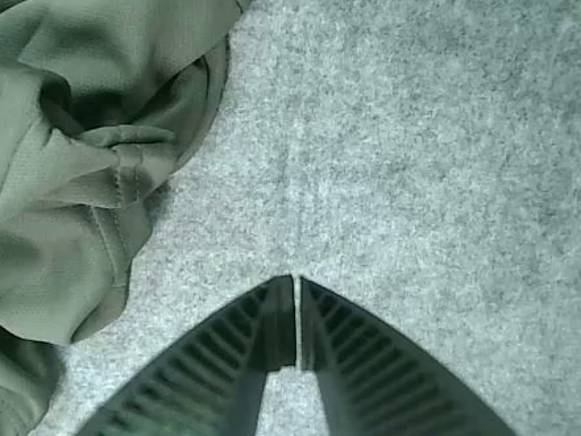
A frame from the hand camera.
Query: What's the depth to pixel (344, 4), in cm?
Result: 18.5 centimetres
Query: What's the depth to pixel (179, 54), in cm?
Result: 18.1 centimetres
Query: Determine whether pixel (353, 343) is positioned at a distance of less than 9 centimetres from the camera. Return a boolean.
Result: false
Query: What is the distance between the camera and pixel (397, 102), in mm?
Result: 197 millimetres
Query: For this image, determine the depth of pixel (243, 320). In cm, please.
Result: 12.2 centimetres
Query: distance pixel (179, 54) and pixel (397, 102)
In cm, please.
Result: 7.2 centimetres
